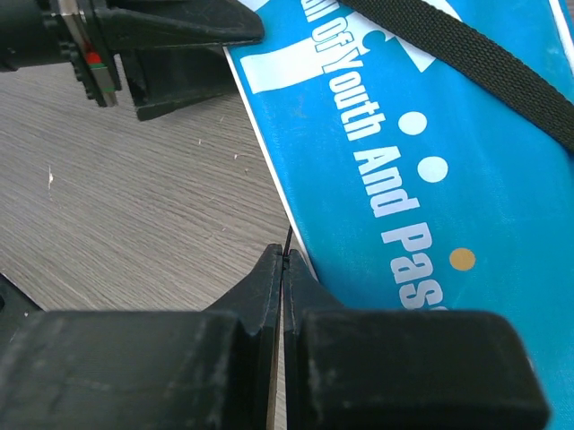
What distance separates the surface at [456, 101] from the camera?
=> 155 mm
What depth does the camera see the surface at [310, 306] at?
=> 86 mm
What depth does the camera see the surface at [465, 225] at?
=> 149 mm
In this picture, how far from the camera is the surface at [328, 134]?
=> 170 mm
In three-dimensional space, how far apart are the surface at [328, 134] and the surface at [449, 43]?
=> 68 mm
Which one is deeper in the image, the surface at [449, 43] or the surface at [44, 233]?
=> the surface at [44, 233]
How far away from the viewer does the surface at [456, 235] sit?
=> 149 mm
